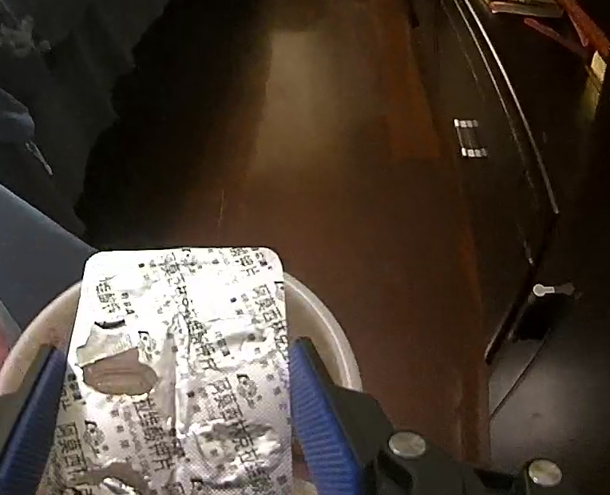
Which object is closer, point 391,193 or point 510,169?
point 510,169

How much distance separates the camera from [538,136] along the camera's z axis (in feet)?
1.423

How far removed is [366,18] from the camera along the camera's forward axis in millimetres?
1325

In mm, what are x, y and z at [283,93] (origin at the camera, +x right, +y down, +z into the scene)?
(-43, -363, 1125)

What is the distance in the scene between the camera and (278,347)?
0.125 m

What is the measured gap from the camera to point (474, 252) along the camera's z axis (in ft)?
2.570

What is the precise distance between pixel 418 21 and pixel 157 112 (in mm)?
704

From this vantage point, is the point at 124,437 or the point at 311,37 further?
the point at 311,37

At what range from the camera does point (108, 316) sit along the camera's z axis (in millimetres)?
124

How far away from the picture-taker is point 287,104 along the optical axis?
1.095m

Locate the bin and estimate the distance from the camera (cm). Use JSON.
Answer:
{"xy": [327, 335], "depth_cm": 26.1}

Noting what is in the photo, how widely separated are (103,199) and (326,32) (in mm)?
782

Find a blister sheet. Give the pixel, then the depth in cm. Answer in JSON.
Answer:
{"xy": [176, 391], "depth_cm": 11.5}

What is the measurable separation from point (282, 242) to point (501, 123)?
0.448m

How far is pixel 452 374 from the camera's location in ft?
2.220

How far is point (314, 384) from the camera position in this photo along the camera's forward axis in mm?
102

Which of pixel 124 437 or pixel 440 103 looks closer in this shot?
pixel 124 437

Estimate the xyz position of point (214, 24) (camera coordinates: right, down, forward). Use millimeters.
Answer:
(-257, -700, 1410)

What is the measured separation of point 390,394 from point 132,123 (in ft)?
2.823
